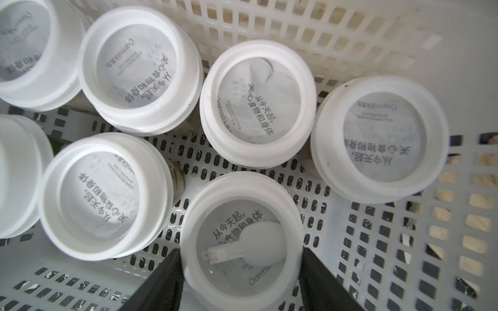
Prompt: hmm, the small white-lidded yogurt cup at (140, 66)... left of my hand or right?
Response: Hmm, left.

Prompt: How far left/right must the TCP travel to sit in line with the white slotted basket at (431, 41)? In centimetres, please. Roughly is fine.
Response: Close to 10 centimetres to the right.

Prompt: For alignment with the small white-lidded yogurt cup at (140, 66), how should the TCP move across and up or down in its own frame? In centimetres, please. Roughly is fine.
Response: To line the gripper up with the small white-lidded yogurt cup at (140, 66) in its own frame, it should move 6 centimetres to the left and 9 centimetres up.

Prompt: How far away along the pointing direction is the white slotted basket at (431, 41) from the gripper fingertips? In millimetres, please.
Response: Around 48 millimetres to go.

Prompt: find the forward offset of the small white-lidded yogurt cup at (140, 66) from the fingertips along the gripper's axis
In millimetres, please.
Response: The small white-lidded yogurt cup at (140, 66) is 57 millimetres ahead.

